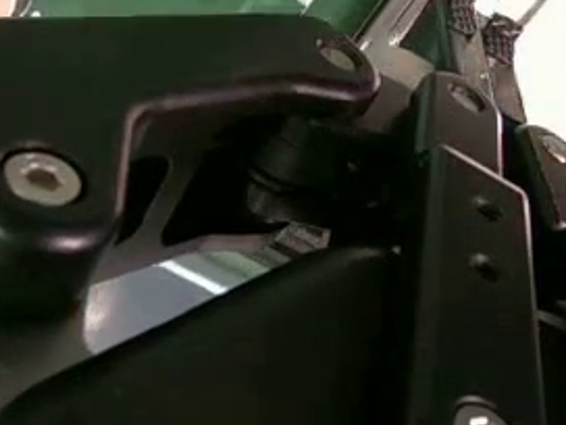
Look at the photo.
[INFO] sensor-to-pixel <73, 146> distance (inches): 3.2
[INFO] pixel <381, 1> distance from viewpoint (inches): 6.5
[INFO] camera range to pixel <286, 348> (inches): 3.1
[INFO] pixel <508, 276> distance from viewpoint (inches): 3.5
[INFO] depth of pixel <485, 369> (inches): 2.9
[INFO] pixel <306, 221> distance from lens (inches): 4.7
[INFO] real distance pixel <508, 276> to pixel <381, 1> (inches): 3.6
[INFO] distance camera to pixel <313, 171> (inches): 4.6
